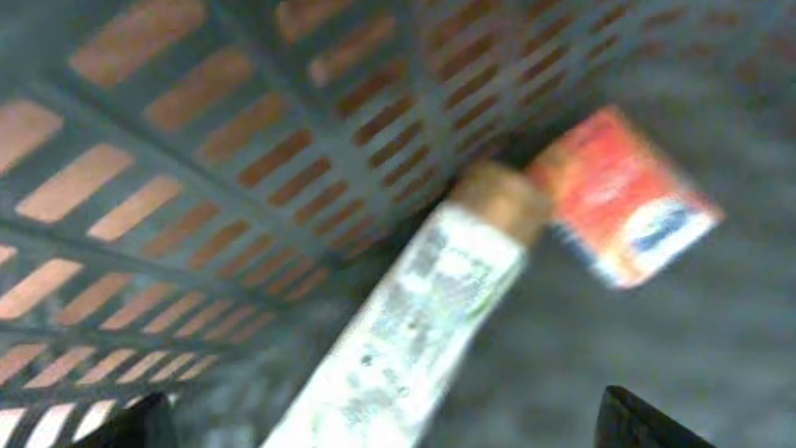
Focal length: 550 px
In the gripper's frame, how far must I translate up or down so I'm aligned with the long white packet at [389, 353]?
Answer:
down by 9.4 cm
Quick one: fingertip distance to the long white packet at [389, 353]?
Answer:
about 16.3 cm
